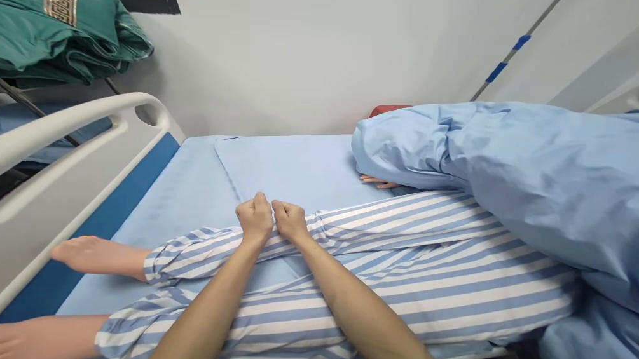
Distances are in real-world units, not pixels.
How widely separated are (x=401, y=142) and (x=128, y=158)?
0.714 metres

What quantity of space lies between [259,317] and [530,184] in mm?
494

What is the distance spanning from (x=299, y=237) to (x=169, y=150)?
678 mm

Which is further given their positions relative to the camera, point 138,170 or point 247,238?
point 138,170

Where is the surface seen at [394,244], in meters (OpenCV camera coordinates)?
(0.170, 0.198, 0.464)

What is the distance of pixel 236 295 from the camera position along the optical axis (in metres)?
0.259

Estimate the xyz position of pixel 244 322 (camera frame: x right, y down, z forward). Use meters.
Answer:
(-0.112, 0.275, 0.275)

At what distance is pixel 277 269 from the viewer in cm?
41.7

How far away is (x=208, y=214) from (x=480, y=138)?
65.3 cm

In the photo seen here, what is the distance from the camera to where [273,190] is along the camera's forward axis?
59.5cm

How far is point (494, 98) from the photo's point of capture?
125.5 centimetres

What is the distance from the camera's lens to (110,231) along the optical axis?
0.420 m

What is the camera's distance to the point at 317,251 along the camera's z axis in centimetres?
32.9

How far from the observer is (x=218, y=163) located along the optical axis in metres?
0.678

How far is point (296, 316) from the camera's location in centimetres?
28.9

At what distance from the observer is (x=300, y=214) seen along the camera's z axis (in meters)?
0.381

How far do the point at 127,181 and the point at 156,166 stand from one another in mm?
144

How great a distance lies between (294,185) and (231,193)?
0.193 meters

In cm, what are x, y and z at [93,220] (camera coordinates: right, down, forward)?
(-48.7, 11.5, 38.7)
